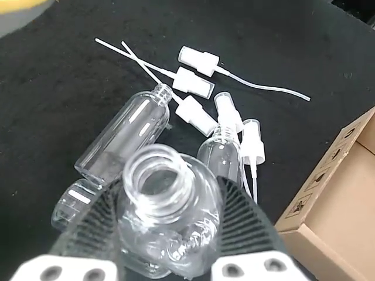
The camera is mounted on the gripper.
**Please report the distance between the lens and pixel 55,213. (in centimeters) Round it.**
20 cm

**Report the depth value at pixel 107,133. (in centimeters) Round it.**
22 cm

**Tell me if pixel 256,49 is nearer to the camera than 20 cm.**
nope

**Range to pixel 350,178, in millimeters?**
262 mm

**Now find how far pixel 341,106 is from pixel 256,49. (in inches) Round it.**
4 in

